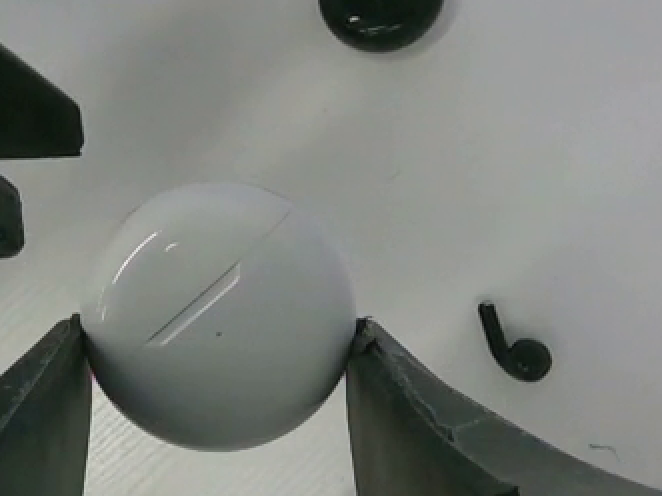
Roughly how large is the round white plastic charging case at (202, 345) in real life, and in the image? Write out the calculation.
Actual size ≈ 4.7 cm
Endpoints: (145, 431), (295, 206)
Size in the image = √((295 - 145)² + (431 - 206)²) = 270 px
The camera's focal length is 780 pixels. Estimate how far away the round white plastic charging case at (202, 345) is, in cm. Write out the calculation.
Distance from the camera = focal length · actual size / size in the image = 780 · 4.7 / 270 = 13.6 cm
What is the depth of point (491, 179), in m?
0.294
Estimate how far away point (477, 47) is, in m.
0.305
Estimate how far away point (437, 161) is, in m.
0.301
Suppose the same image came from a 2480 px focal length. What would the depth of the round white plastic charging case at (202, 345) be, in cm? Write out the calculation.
Distance from the camera = focal length · actual size / size in the image = 2480 · 4.7 / 270 = 43.2 cm
